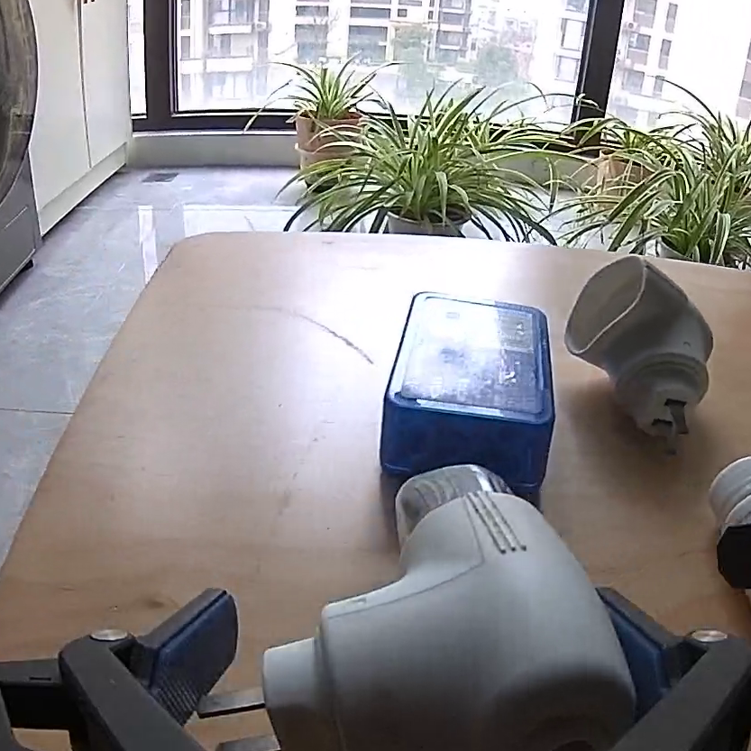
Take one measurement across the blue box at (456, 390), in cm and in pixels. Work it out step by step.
Real size ≈ 5.7 cm
Opposite edges: (389, 380), (553, 406)
Size in the image = √((553 − 389)² + (406 − 380)²) = 166 px
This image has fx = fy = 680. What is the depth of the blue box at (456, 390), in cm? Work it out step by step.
Depth = focal length × real size ÷ size in the image = 680 × 5.7 ÷ 166 = 23.3 cm
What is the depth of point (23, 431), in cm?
81.2
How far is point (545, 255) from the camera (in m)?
0.41
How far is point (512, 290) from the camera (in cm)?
36.4
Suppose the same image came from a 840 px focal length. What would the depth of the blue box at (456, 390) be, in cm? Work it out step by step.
Depth = focal length × real size ÷ size in the image = 840 × 5.7 ÷ 166 = 28.8 cm
